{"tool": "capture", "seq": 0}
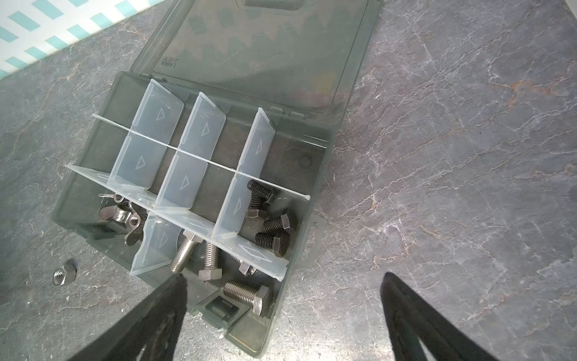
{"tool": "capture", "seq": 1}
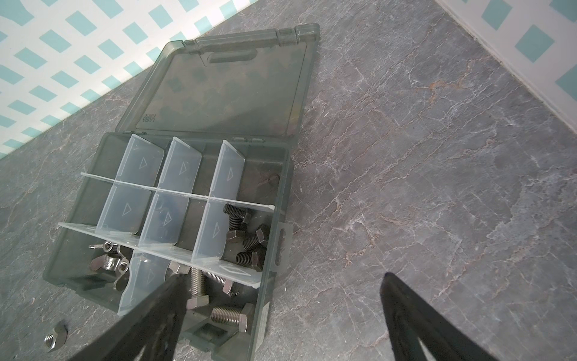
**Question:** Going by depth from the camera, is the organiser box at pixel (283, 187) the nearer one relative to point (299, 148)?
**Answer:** Yep

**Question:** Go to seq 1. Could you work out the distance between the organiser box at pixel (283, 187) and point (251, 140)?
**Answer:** 2.7 inches

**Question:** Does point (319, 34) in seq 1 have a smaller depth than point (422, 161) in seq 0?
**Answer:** Nope

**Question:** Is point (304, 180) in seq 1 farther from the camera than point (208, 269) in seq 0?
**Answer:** Yep

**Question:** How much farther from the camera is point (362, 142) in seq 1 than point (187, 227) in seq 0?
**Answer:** 2.2 inches

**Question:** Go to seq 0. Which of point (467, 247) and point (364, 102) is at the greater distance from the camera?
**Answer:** Point (364, 102)

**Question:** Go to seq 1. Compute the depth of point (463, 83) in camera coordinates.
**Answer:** 9.2 inches

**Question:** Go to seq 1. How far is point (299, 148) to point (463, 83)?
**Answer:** 7.9 inches

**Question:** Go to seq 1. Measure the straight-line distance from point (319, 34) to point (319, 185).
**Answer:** 8.4 inches

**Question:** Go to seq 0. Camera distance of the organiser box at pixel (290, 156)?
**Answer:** 9.4 inches

